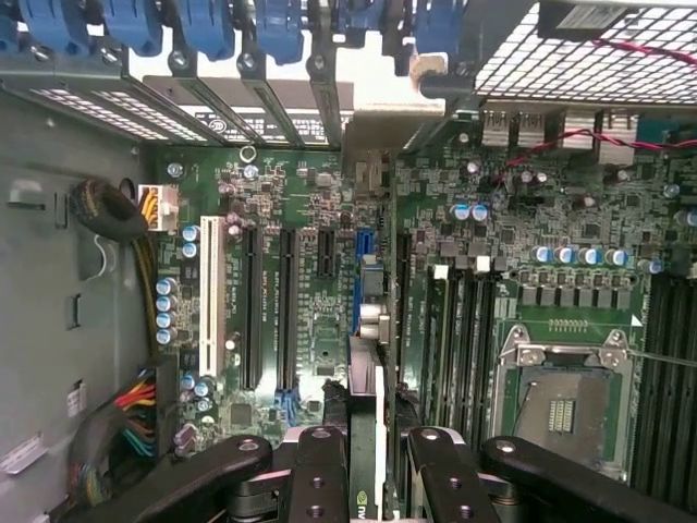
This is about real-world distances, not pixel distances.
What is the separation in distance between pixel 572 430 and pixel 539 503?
179 millimetres

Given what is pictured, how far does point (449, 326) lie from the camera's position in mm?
237

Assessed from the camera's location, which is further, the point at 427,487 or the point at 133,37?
the point at 133,37

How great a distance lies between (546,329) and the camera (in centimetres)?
23.8

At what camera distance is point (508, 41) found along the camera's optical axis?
135 mm

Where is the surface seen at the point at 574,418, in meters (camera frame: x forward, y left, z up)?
(0.241, -0.129, -0.086)

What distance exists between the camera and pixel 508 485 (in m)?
0.09

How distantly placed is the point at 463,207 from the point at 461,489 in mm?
166

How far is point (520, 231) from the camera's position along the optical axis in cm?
23.4

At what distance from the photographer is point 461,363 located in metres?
0.24

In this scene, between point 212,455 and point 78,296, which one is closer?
point 212,455

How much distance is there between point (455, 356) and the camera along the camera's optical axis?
0.784 ft

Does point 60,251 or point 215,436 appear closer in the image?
point 60,251

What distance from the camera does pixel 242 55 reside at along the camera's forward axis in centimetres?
12.2

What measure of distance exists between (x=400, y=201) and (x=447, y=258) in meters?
0.04

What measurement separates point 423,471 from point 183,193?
7.80 inches

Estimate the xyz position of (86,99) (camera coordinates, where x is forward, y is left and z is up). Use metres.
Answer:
(0.148, 0.091, 0.058)

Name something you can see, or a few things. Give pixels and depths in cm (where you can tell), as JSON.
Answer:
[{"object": "gpu", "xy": [367, 316]}, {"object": "motherboard", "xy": [273, 283], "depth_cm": 23.8}]
